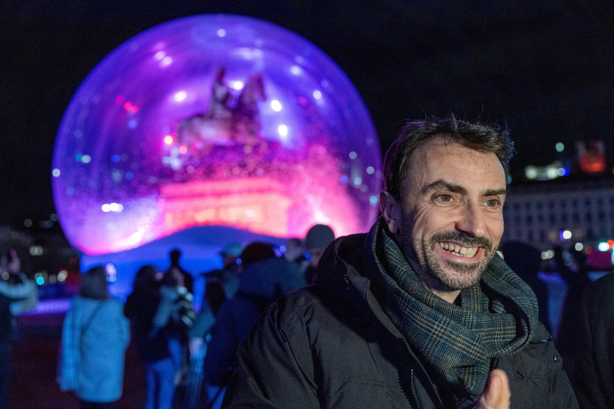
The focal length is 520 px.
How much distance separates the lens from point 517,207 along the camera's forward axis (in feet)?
226

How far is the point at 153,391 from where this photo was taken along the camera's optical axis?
15.4 feet

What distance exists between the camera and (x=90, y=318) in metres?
4.29

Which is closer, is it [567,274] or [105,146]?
[567,274]

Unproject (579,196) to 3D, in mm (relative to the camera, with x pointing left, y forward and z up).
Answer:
(-33987, 65375, 1009)

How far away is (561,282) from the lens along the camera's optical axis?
8109 mm

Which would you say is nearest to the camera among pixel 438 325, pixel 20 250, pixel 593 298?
pixel 438 325

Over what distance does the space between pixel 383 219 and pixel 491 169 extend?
15.9 inches

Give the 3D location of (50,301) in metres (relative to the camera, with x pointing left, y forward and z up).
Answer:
(8.23, 16.81, -3.12)

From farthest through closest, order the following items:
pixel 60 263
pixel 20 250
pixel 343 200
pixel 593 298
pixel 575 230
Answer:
1. pixel 575 230
2. pixel 60 263
3. pixel 20 250
4. pixel 343 200
5. pixel 593 298

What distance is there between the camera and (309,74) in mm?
9781

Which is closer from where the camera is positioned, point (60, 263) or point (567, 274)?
point (567, 274)

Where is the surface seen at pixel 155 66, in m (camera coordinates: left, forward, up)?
(2.84, 9.84, 2.60)

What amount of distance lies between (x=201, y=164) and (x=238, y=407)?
9.21 metres

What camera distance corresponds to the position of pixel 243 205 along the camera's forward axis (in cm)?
1055

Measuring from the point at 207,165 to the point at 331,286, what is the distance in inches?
354

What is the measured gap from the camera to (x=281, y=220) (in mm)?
10617

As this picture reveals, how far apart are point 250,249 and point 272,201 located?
683cm

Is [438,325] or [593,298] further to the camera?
[593,298]

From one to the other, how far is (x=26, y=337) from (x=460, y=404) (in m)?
10.9

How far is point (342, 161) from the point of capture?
32.3 feet

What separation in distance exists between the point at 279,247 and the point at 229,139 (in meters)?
2.41

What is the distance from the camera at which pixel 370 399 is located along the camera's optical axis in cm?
152
